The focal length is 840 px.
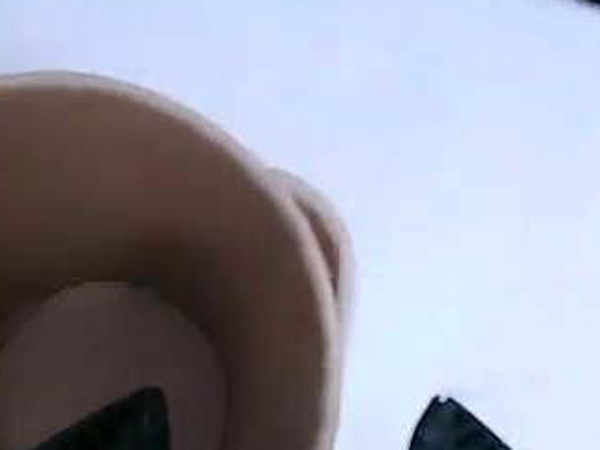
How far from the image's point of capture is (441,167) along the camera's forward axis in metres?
0.314

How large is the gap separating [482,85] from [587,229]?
0.065 meters

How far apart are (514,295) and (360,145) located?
0.247 ft

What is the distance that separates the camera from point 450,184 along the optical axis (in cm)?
31.2

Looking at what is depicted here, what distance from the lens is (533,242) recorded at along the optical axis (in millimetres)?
309

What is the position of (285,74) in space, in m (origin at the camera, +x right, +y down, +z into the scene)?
(-0.005, -0.056, 0.319)

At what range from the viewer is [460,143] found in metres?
0.319

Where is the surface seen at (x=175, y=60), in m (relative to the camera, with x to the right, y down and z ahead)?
(-0.046, -0.061, 0.314)

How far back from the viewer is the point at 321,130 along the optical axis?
1.025 feet

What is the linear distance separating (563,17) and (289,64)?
10.9 centimetres

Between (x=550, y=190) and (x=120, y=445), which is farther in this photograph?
(x=550, y=190)

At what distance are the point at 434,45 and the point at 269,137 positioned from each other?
75 millimetres

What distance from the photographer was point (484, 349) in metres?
0.292

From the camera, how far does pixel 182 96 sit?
31.0 cm

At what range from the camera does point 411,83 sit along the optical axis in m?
0.325

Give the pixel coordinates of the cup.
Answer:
(60, 201)

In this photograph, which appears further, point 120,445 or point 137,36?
point 137,36
